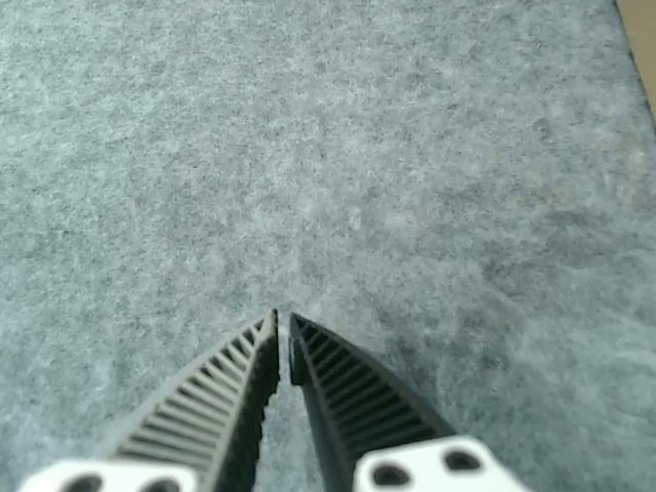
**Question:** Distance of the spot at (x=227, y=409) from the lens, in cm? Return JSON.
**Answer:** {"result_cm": 9}

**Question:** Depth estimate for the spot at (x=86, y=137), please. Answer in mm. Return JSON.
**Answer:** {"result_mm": 222}

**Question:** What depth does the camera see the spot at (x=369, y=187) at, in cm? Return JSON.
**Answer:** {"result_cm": 20}

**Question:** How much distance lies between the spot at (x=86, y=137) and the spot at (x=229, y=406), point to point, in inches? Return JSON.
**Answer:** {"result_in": 7}

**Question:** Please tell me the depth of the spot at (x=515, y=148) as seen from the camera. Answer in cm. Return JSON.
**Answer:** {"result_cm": 20}

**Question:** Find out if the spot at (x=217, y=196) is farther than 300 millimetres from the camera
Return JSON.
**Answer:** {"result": false}

